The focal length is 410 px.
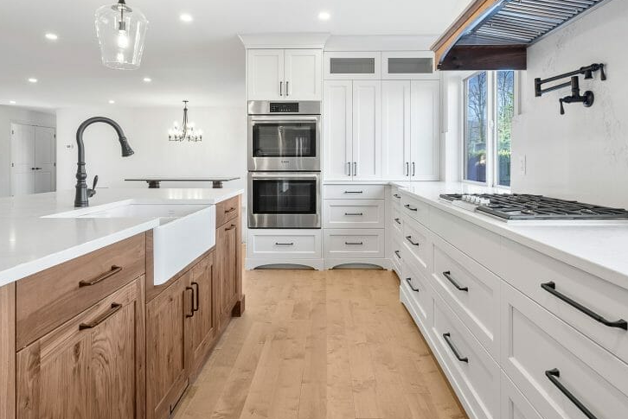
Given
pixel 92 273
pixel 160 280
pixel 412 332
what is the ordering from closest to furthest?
pixel 92 273 < pixel 160 280 < pixel 412 332

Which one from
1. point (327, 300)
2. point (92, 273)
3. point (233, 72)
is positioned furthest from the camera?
point (233, 72)

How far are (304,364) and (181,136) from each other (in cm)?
815

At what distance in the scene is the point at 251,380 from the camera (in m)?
2.14

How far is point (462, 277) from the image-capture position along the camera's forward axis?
1.83 metres

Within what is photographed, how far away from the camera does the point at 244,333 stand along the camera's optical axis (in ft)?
8.95

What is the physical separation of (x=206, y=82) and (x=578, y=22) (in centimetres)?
606

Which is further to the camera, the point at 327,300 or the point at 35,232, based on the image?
the point at 327,300

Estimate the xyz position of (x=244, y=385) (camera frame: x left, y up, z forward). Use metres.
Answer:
(0.34, -0.85, 2.09)

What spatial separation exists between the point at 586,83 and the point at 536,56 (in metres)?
0.51

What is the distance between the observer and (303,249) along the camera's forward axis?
434cm

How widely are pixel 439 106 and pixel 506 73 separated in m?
1.14

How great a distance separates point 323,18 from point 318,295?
8.01 ft

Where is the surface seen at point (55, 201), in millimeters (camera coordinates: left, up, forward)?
(1301, 43, 2085)

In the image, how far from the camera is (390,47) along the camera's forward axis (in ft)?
13.9

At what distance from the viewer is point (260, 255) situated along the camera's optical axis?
4.33 metres

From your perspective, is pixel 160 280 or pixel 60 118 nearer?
pixel 160 280

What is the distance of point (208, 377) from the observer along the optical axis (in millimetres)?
2163

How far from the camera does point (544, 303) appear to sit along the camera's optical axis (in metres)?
1.12

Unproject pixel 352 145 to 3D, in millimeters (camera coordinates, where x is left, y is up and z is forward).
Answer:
(-406, 686, 4357)

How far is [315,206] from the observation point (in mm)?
4274

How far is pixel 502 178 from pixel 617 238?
2356 millimetres

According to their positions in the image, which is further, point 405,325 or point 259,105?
point 259,105
